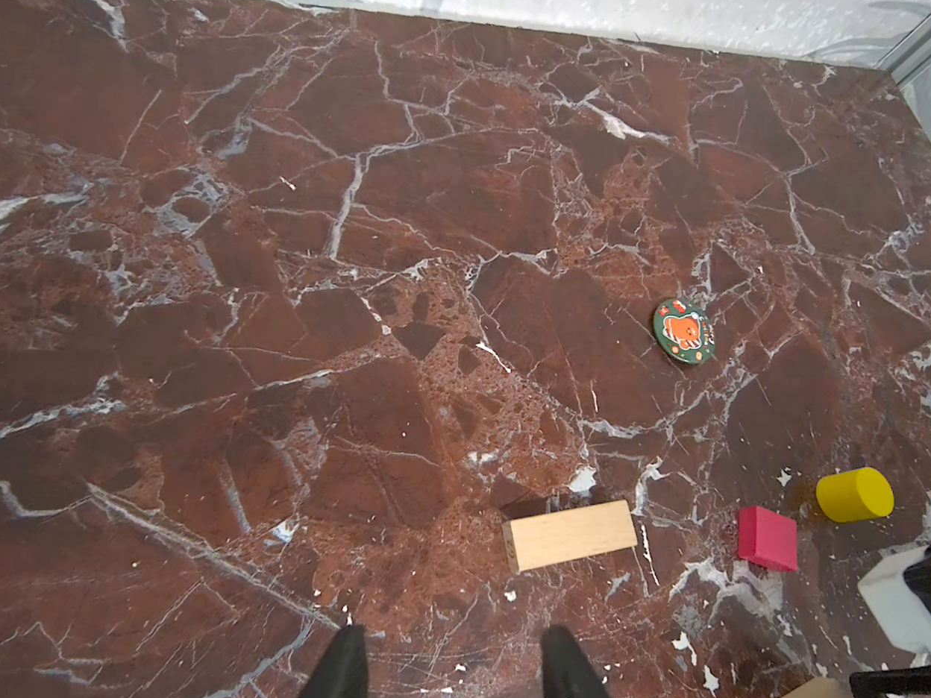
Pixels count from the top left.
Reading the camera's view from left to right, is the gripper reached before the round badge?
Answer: Yes
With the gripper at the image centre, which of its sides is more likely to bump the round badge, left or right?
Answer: Right
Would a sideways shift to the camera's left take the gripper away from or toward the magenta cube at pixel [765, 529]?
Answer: Away from
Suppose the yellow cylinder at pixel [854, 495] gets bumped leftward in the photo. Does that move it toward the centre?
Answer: Yes
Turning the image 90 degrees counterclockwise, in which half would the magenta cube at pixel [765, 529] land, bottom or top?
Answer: Top
